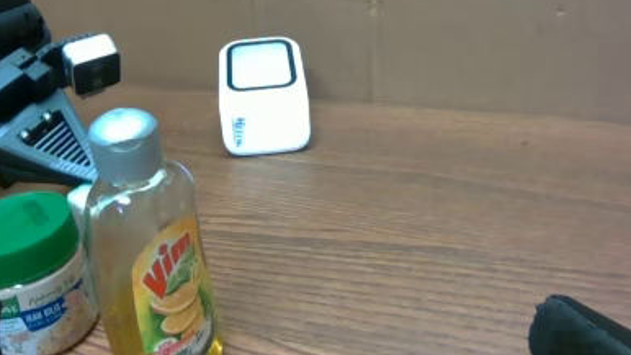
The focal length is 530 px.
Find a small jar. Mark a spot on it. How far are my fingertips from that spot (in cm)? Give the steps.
Where the fingertips would meet: pixel (278, 320), depth ≈ 9.5 cm
Small jar: pixel (17, 242), depth ≈ 29.7 cm
Ahead = object depth − fingertip depth = 29.7 − 9.5 = 20.2 cm
Right of the fingertips ≈ -14.8 cm
Down from the fingertips ≈ 3.1 cm
Straight-line distance = √(ahead² + right² + down²) = √(20.2² + (-14.8)² + 3.1²) = 25.2 cm
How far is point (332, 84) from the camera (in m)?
0.659
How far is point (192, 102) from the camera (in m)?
0.697
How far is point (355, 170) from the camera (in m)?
0.505
